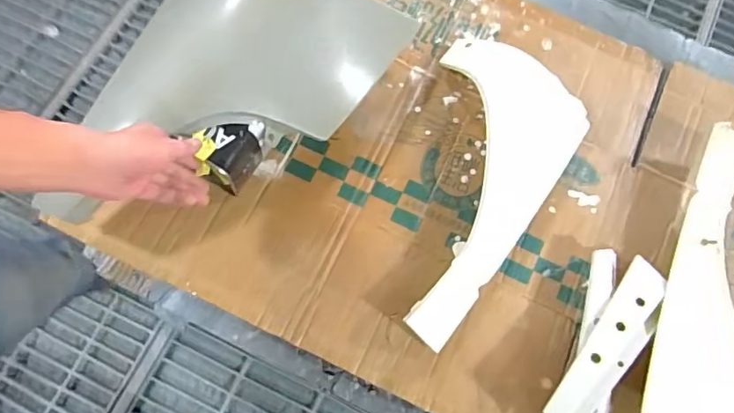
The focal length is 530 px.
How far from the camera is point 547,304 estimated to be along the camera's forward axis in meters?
0.664

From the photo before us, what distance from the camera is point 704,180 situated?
64.6 cm

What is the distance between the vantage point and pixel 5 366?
45.79 inches

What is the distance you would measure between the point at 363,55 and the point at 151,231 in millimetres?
343

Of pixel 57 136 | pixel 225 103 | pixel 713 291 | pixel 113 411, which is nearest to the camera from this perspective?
pixel 57 136

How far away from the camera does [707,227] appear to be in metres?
0.641

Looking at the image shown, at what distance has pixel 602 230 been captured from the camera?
692 millimetres

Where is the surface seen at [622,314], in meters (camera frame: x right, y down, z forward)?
(0.295, 0.125, 0.611)

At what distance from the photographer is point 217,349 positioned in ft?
3.912

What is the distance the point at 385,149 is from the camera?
28.07 inches

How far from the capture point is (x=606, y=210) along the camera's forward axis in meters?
0.702

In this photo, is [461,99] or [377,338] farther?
[461,99]

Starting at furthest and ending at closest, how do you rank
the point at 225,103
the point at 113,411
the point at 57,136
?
the point at 113,411 → the point at 225,103 → the point at 57,136

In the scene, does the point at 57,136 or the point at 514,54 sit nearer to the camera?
the point at 57,136

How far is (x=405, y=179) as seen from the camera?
0.706 m

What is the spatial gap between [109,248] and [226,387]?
0.648 m

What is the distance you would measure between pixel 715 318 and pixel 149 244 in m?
0.697

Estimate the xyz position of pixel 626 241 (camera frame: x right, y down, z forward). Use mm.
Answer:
(337, 46, 687)

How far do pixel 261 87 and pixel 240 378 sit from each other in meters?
0.785

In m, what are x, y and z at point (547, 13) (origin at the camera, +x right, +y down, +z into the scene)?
(0.267, -0.284, 0.776)

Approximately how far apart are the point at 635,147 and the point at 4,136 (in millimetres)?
730

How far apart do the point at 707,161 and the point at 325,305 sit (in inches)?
19.69
